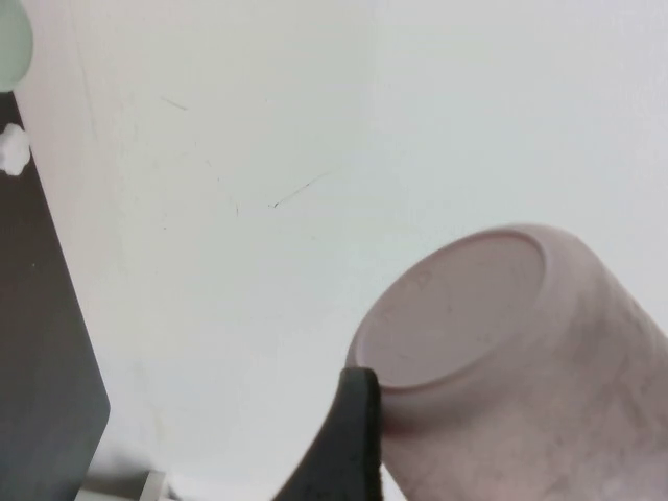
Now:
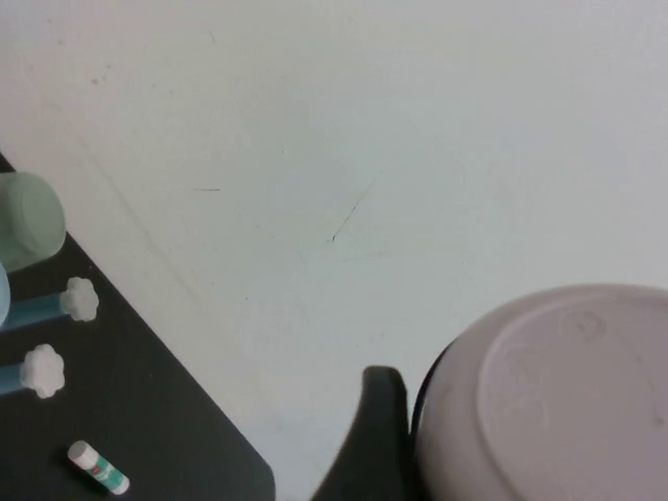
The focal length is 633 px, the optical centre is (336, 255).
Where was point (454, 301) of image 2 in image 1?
[363, 317]
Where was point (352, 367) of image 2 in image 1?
[239, 341]
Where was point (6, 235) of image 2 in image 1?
out of view
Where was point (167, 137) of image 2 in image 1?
[163, 39]
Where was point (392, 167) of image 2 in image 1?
[365, 168]
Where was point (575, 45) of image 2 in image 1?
[573, 131]
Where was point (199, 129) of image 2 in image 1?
[198, 47]
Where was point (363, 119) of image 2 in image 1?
[359, 110]
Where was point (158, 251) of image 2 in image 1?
[99, 147]
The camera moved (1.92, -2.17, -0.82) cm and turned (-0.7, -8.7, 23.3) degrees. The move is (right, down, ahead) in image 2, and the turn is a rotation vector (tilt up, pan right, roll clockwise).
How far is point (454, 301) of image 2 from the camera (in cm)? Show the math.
Match in image 1: (363, 317)
Lens distortion: small
Without the rotation = (363, 317) rotated by (0.7, 8.7, -23.3) degrees = (479, 275)
Shift in y = 275 - 301 = -26 px
Pixels from centre = 275 - 255 = 20 px
Depth = (focal length * move down - pixels from centre * move ahead) / shift = (633 * (-2.17) - 20 * (-0.82)) / (-26) = (-1373.61 - (-16.4)) / (-26) = -1357.21 / (-26) = 52.2 cm
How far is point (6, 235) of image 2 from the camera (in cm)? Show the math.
Match in image 1: out of view, so can't triangulate
Estimated depth ~ 31.9 cm
